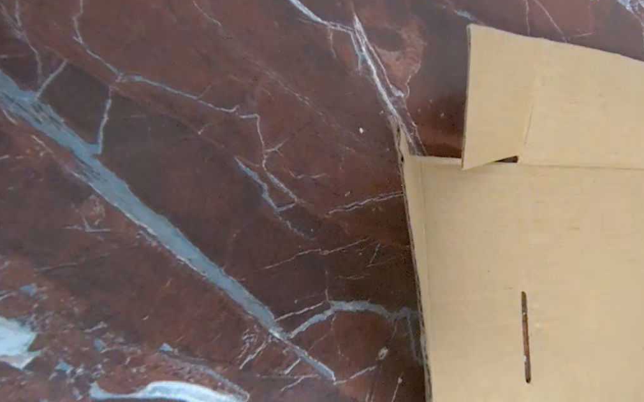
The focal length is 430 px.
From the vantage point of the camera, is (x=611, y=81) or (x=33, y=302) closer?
(x=33, y=302)

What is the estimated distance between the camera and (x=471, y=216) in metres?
0.181

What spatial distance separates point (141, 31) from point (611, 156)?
0.207 m

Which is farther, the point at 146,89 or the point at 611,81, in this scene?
the point at 611,81

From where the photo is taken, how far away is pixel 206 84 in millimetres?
169

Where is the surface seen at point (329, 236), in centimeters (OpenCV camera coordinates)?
(0.4, 1.4, 16.9)

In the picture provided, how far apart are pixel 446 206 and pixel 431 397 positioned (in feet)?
0.248

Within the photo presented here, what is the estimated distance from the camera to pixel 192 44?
6.71 inches

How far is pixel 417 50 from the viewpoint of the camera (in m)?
0.187

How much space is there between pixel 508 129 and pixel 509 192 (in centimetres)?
2.7

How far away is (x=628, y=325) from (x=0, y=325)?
0.836ft

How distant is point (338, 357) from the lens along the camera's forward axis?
163 mm

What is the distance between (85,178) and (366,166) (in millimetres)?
93

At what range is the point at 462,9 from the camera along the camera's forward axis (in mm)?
194

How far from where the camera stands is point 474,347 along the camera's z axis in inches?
6.74

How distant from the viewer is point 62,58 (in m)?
0.163

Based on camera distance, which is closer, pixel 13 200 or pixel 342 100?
pixel 13 200

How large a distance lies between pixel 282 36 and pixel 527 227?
0.127m

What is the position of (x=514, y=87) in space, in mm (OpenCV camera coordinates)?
(81, -44, 174)

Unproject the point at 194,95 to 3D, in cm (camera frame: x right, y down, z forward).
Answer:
(-4.1, -3.2, 16.8)

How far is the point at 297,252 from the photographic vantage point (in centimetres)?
16.6
